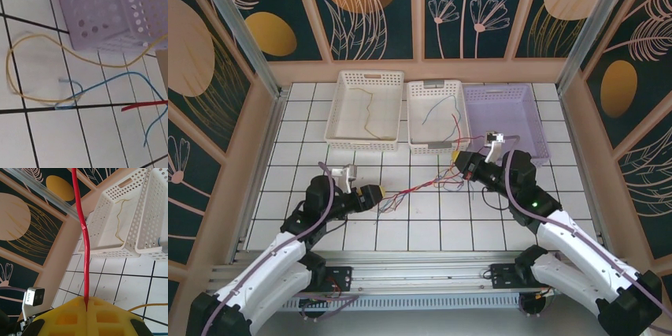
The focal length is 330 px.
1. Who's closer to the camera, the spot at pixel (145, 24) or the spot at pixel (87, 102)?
the spot at pixel (87, 102)
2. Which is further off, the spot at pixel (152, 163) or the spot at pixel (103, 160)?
the spot at pixel (152, 163)
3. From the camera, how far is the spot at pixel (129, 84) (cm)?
about 58cm
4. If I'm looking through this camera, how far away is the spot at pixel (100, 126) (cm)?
about 44cm
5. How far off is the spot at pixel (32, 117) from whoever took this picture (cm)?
about 32cm
